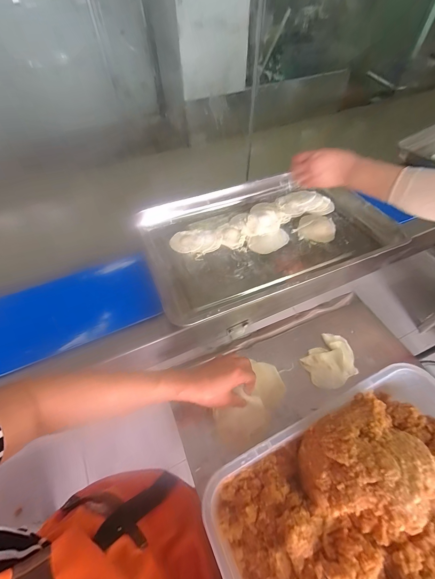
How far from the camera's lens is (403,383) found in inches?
16.92

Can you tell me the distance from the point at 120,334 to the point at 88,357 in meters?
0.069

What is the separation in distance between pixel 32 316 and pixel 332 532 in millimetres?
644

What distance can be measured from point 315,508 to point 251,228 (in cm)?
55.7

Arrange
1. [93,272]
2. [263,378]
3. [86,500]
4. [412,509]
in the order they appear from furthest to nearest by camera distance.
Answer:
[93,272] → [263,378] → [86,500] → [412,509]

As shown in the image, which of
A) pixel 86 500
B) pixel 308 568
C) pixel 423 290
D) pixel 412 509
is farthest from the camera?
pixel 423 290

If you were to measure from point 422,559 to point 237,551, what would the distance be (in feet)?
0.690

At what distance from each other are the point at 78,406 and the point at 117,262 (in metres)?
0.385

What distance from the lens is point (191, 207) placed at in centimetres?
73.6

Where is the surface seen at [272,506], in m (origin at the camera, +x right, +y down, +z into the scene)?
(0.069, 0.273, 0.330)

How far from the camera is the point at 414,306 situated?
1398 mm

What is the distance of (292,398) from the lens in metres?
0.504

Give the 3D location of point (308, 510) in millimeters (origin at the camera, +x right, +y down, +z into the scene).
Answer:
(111, 271, 323)

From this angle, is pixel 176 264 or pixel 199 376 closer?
pixel 199 376

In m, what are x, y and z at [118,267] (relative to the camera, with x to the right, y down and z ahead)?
(-0.237, -0.052, 0.632)

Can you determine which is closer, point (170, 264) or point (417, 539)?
point (417, 539)

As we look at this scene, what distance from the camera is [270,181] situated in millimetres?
778

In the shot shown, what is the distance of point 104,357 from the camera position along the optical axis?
504 mm

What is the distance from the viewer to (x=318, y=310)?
0.634m

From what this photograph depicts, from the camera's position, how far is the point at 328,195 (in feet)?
2.529

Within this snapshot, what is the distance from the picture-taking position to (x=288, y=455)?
1.257 ft

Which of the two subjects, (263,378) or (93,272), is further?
(93,272)

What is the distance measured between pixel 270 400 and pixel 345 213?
54.0 centimetres
